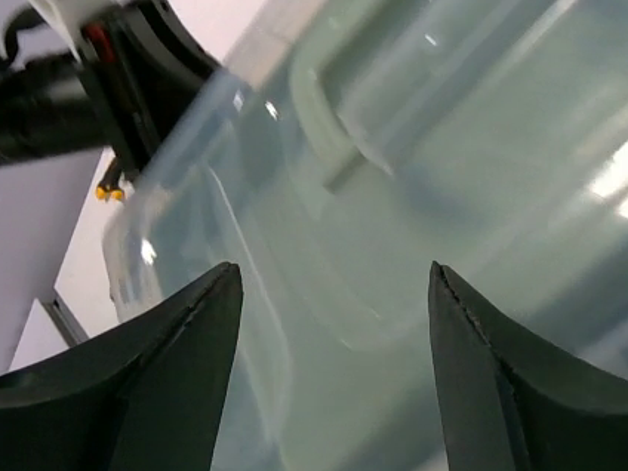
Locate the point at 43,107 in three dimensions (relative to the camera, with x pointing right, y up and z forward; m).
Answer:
(-0.153, 0.073, 0.338)

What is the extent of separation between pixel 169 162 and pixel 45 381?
0.278m

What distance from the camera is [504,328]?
0.098m

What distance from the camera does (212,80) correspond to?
0.339 meters

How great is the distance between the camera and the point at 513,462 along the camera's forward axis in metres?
0.070

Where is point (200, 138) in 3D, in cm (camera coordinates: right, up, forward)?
(-6.5, 5.6, 33.9)

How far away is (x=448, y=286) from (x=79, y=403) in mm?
80

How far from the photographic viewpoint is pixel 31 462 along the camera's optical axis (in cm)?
5.7

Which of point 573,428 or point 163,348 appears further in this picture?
point 163,348

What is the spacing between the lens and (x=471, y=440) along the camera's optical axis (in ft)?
0.309

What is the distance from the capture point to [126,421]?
3.11 inches

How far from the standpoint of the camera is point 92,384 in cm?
7.5

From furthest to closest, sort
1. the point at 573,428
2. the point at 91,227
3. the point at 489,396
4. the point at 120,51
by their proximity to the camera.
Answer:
the point at 91,227 → the point at 120,51 → the point at 489,396 → the point at 573,428

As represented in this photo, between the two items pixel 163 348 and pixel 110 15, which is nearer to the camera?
pixel 163 348

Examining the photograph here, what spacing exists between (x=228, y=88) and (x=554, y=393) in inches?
11.44

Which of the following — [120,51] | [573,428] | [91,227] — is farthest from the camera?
[91,227]

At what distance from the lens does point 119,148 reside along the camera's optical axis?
0.337 m

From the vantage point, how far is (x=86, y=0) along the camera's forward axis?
0.306 m

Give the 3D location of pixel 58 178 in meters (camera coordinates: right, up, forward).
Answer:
(-0.361, 0.082, 0.847)

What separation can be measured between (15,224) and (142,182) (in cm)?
58.3

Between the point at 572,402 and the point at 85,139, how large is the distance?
0.337 meters

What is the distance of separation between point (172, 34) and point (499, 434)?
32.2 centimetres

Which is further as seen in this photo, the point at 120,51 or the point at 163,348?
the point at 120,51
